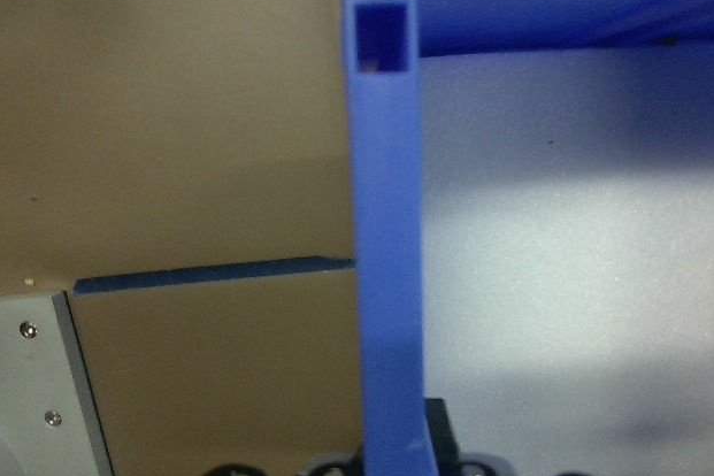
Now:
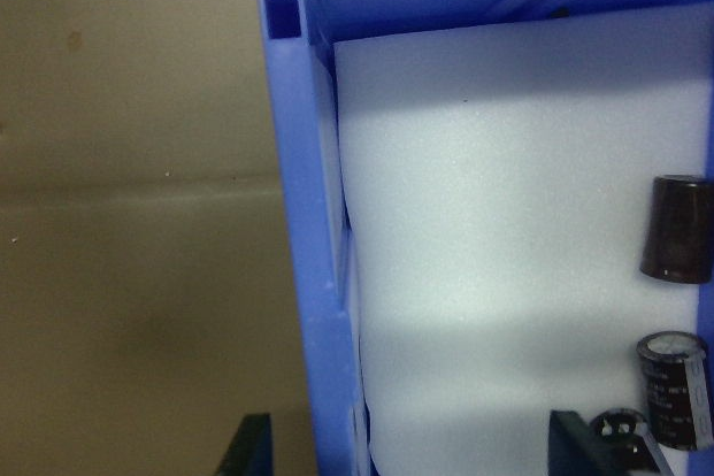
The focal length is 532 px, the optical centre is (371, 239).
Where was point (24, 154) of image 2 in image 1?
out of view
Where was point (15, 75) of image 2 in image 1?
out of view
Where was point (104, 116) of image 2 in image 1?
out of view
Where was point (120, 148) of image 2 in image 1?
out of view
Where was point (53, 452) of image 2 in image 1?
out of view
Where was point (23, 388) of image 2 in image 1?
out of view
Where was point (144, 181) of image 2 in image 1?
out of view
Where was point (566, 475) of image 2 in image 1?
on the gripper
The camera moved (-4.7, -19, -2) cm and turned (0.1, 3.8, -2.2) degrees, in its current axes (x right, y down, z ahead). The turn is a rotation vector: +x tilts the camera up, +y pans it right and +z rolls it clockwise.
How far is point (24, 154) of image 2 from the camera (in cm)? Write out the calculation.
In image 1: out of view, so can't triangulate
Depth ≈ 26.8 cm
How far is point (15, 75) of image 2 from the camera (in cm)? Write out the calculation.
In image 1: out of view, so can't triangulate
Depth ≈ 26.1 cm
